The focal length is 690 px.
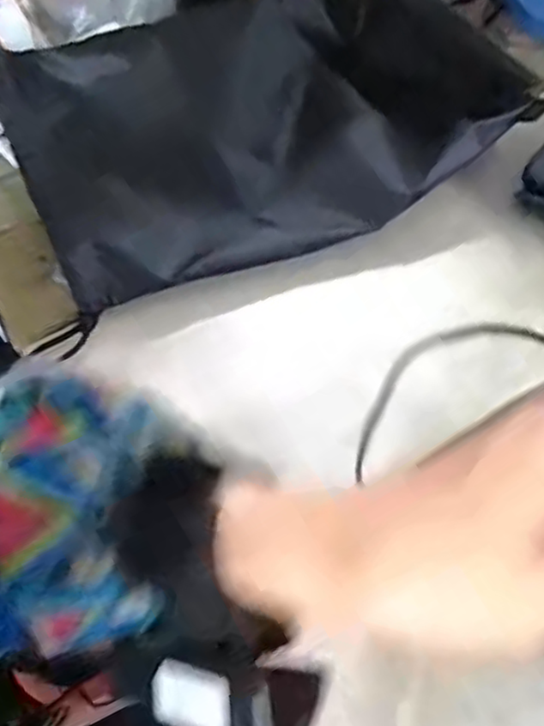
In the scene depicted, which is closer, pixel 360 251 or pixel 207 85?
pixel 360 251

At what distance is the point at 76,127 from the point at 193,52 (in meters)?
0.12

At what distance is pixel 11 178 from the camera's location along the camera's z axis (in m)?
0.59

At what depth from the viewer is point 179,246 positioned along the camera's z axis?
51.9 cm

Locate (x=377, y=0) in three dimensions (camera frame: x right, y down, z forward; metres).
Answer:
(0.098, -0.322, 0.652)

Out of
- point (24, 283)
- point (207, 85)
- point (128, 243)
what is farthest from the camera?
point (207, 85)

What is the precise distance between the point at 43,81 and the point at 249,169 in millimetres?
177

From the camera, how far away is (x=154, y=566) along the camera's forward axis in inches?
8.38

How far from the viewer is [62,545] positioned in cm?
20.6

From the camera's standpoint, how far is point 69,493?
0.21m

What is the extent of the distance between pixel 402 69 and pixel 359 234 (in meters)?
0.23

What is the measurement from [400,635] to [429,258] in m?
0.40

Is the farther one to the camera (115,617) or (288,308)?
(288,308)

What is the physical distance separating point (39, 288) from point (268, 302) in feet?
0.58

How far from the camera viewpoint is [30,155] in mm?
588

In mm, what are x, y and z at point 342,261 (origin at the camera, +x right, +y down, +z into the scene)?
(54, -73, 520)

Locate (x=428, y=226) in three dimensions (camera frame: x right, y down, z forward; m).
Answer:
(0.121, -0.102, 0.533)

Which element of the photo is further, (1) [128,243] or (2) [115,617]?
(1) [128,243]

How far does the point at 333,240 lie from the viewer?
0.53 meters

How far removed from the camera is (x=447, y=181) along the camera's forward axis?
535mm

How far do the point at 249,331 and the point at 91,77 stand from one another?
25.9cm

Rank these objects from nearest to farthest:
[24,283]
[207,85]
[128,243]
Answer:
1. [128,243]
2. [24,283]
3. [207,85]

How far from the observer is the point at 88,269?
470mm
